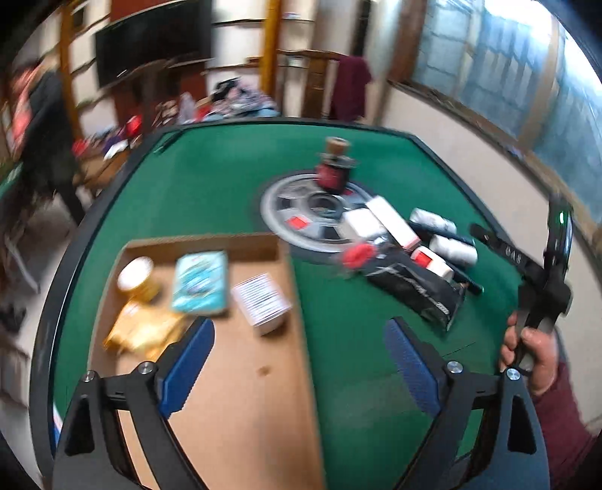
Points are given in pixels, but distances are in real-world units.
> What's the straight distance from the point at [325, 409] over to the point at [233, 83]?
Straight line: 77.2in.
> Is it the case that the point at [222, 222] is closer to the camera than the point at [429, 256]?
no
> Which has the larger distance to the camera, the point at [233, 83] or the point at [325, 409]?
I'd go with the point at [233, 83].
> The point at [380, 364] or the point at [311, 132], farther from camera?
That's the point at [311, 132].
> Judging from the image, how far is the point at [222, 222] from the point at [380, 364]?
10.9in
